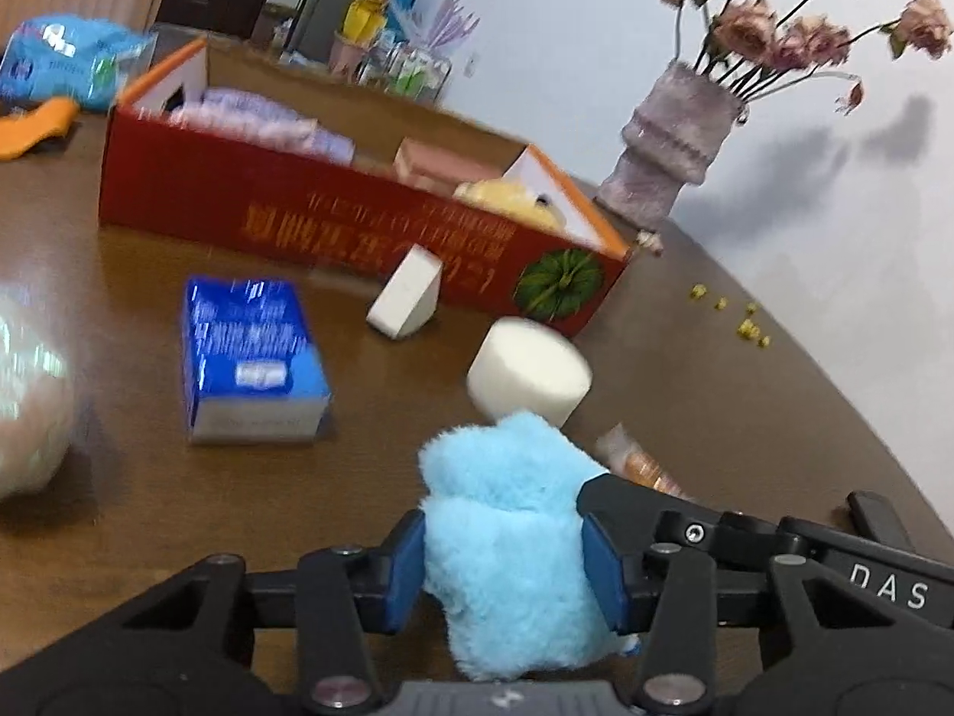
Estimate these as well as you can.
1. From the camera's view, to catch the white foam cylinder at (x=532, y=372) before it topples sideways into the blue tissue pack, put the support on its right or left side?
left
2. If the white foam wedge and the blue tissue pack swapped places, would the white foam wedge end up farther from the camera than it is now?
no
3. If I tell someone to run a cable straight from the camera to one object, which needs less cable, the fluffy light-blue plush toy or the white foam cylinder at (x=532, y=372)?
the fluffy light-blue plush toy
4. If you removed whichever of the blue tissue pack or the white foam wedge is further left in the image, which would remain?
the white foam wedge
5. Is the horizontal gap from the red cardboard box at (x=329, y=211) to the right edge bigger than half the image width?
yes
